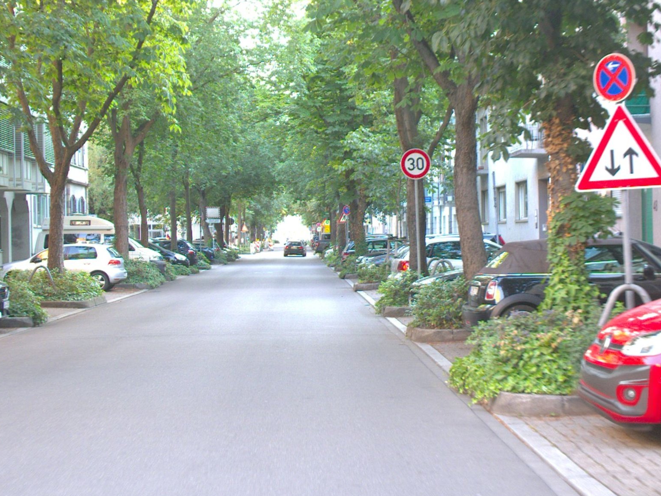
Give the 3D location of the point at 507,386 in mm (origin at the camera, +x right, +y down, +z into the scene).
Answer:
(1499, 1171, 12528)

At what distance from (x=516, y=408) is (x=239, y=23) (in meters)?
34.6

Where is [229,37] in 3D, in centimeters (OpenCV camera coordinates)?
(-313, -649, 4553)

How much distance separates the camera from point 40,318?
88.0ft

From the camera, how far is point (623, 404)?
10210 mm

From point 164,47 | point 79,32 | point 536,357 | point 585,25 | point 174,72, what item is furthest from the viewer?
point 174,72

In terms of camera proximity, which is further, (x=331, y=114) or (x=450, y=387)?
(x=331, y=114)

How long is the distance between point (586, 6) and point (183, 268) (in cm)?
4489

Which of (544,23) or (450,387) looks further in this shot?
(450,387)

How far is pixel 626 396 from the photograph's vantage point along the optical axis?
1015 centimetres

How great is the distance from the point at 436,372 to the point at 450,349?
3326 mm

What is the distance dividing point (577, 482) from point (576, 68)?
5.08m

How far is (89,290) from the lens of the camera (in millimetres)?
34643

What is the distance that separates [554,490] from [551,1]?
5.69 metres

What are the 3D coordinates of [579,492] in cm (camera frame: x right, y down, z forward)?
(149, 145, 883)

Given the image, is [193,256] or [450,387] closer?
[450,387]

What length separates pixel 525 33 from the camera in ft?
43.3

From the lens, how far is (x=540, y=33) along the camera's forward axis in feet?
44.2

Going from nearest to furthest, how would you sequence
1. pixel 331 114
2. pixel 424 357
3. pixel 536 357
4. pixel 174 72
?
pixel 536 357
pixel 424 357
pixel 174 72
pixel 331 114

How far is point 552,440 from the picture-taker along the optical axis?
1101cm

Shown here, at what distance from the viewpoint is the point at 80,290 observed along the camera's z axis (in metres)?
34.5

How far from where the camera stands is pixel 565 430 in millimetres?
11593

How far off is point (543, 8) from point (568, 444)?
471 cm
